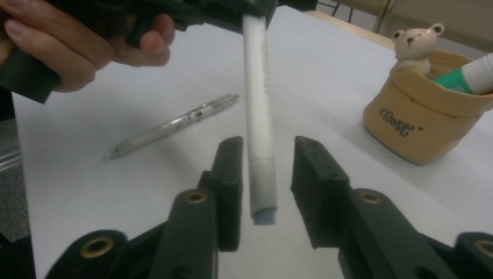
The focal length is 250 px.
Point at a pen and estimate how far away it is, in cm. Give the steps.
Pixel: (169, 128)
Edges: (105, 156), (237, 96)
Size in the image = sqrt((237 - 105)^2 + (156 - 96)^2) = 145 px
True size ≈ 14.5 cm
Depth = focal length * true size / size in the image = 250 * 14.5 / 145 = 25.0 cm
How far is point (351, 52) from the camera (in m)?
0.398
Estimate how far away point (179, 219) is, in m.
0.061
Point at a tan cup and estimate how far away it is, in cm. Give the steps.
Pixel: (420, 116)
Edges: (394, 72), (462, 137)
Size in the image = sqrt((462 - 394)^2 + (137 - 72)^2) = 94 px
True size ≈ 7.7 cm
Depth = focal length * true size / size in the image = 250 * 7.7 / 94 = 20.5 cm
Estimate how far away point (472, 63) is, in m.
0.191
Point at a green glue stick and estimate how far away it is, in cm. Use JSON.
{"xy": [470, 79], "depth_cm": 18.8}
